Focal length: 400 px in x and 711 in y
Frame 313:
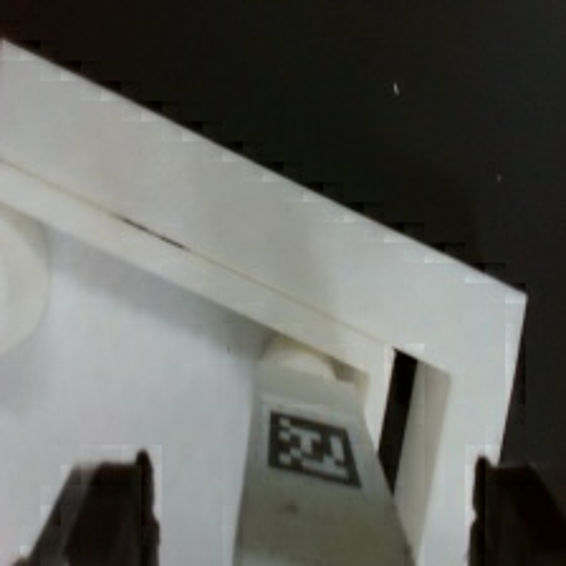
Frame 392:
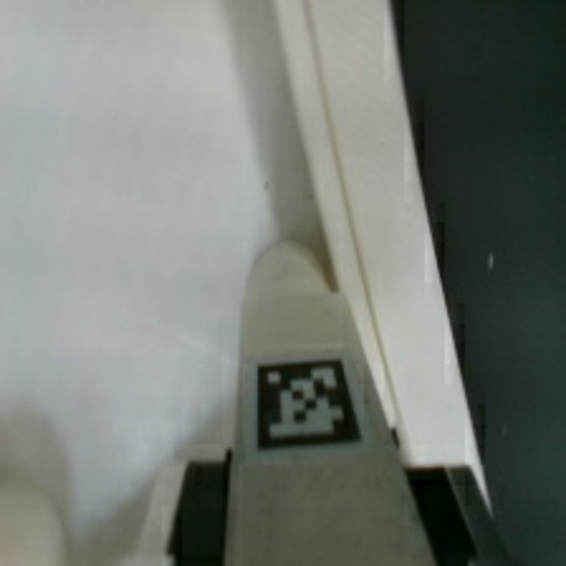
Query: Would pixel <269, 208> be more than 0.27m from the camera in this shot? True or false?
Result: false
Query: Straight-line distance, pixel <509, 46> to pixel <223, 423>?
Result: 0.129m
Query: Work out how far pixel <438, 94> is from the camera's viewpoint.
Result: 0.142m
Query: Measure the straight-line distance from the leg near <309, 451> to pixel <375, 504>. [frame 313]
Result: 0.018m
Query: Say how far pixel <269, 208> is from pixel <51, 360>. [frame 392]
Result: 0.083m
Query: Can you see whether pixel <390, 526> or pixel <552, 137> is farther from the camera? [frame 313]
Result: pixel <552, 137>
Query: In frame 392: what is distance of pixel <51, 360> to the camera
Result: 0.142m
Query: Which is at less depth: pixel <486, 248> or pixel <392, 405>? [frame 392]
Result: pixel <392, 405>
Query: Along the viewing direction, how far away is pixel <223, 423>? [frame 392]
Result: 0.151m
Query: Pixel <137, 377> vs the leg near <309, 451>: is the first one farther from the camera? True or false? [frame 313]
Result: true
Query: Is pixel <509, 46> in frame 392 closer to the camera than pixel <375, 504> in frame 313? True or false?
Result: false
